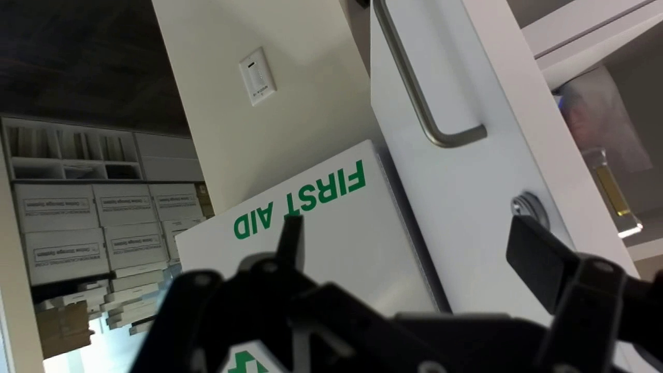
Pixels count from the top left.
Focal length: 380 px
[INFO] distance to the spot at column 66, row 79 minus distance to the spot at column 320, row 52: 5ft
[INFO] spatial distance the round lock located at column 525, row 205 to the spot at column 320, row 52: 2ft
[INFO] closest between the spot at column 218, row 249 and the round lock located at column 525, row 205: the round lock located at column 525, row 205
